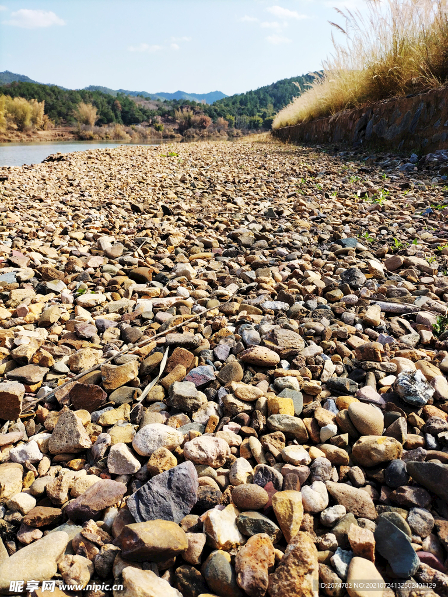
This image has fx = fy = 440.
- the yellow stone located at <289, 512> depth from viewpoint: 46.1 cm.
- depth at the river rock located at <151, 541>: 42.3 cm.
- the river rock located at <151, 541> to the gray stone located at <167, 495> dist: 6.1 cm.
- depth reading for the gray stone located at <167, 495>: 48.1 cm.
